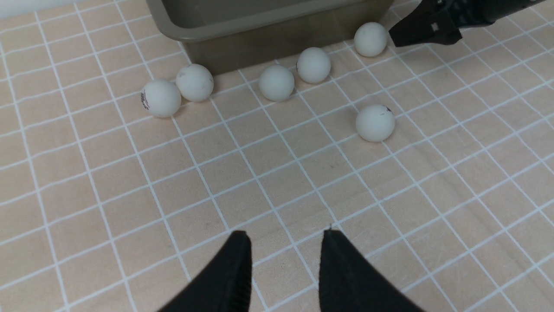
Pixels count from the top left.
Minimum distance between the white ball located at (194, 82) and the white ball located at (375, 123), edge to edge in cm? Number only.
16
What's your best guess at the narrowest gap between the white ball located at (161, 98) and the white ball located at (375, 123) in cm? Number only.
18
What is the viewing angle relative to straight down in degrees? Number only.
32
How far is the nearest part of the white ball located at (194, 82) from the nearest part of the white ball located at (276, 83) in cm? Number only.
5
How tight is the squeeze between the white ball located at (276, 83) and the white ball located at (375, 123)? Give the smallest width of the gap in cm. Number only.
8
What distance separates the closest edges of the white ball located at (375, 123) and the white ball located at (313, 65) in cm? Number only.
7
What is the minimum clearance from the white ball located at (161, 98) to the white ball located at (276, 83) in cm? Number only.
8
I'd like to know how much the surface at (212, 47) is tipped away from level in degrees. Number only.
74
